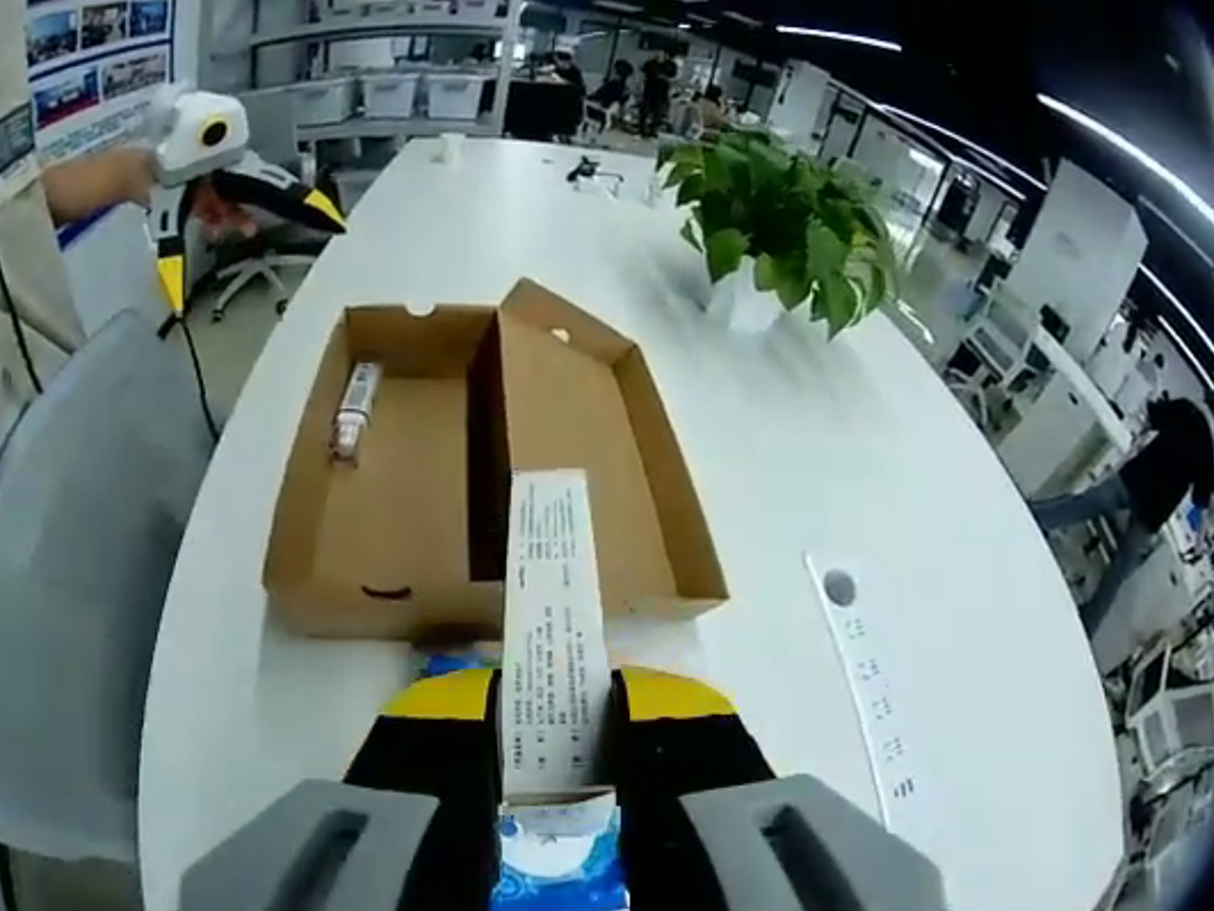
> What's the as-the-crow-flies distance from the printed pack at (551,606) to the printed strip at (866,674)? Measure in millimetres. Reply in plain English.
The printed strip lies at a distance from the printed pack of about 373 mm.
> Could a parallel gripper set to 48 mm close around the printed pack? Return a boolean.
true
> camera to the printed strip distance pls
Measure in millimetres. Reply in plain English.
The distance from the camera to the printed strip is 332 mm.
> distance from camera to the plant? Measure in millimetres. Reply in plain English.
The image puts the plant at a depth of 499 mm.
> Measure how far the box at (409,514) and the plant at (786,218) are from each other. Measure in millimetres. Reply in plain English.
Measured in 3D, the distance from the box to the plant is 548 mm.
> the box vs the printed pack, which is further away
Reply in plain English.
In this photo, of the box and the printed pack, the more distant one is the box.
